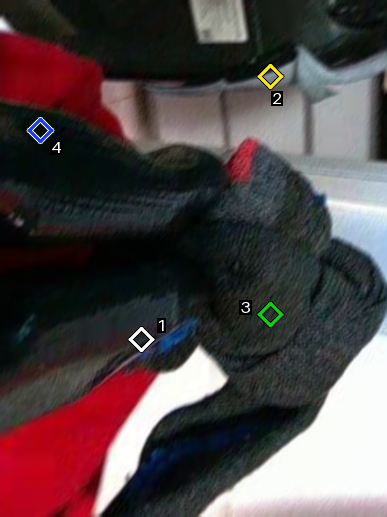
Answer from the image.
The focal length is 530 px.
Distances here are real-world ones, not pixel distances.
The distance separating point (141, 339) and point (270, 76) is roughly 16 in.
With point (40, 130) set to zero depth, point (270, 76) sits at 14 in.
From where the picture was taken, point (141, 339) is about 3 in away.
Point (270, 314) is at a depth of 4 in.
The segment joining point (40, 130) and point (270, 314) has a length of 2 in.
